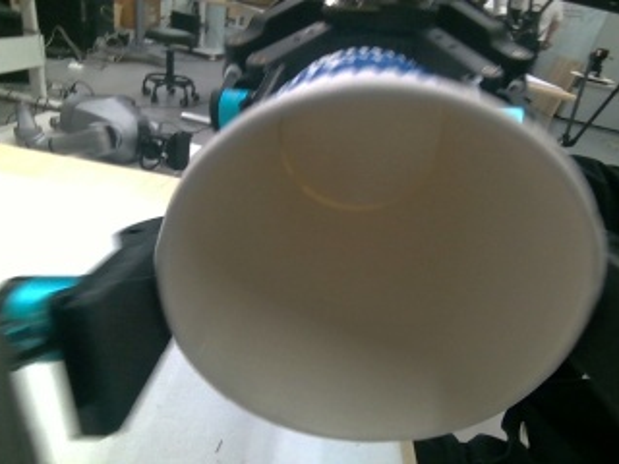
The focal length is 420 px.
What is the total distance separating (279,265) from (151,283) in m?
0.03

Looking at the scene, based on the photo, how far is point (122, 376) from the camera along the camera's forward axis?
75mm

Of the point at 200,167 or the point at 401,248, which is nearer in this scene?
the point at 200,167

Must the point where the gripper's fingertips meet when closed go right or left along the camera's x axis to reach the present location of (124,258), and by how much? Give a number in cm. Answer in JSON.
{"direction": "left", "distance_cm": 4.9}

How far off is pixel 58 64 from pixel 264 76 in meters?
3.44

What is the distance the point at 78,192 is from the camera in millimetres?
470

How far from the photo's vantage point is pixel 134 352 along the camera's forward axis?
7.8 centimetres

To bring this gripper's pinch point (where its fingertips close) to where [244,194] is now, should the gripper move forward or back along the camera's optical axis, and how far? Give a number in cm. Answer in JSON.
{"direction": "back", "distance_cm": 1.9}

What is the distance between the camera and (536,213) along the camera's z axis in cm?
8.3

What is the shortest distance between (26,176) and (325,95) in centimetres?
52.2

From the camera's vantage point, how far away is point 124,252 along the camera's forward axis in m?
0.09

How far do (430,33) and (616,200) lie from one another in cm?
22.8

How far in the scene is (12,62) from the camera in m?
2.04

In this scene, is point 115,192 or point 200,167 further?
point 115,192

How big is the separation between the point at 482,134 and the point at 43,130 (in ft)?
7.28

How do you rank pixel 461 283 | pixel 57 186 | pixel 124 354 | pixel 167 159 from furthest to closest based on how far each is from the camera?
pixel 167 159
pixel 57 186
pixel 461 283
pixel 124 354

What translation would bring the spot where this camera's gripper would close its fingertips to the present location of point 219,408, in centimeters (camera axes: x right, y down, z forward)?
(-7.0, 10.6, 15.6)

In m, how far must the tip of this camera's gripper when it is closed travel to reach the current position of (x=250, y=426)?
0.19

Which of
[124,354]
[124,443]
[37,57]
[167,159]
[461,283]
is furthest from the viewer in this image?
[37,57]

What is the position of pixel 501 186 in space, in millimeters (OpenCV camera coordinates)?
(41, -10, 87)

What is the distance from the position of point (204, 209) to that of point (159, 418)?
0.22m

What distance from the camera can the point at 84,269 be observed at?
359 mm

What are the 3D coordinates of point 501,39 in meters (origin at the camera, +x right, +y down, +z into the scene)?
(0.074, -0.074, 0.159)

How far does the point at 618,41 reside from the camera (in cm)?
222.6

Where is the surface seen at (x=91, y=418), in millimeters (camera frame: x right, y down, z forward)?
(-37, 32, 72)

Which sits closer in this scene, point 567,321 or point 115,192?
point 567,321

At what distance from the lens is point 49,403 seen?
0.824ft
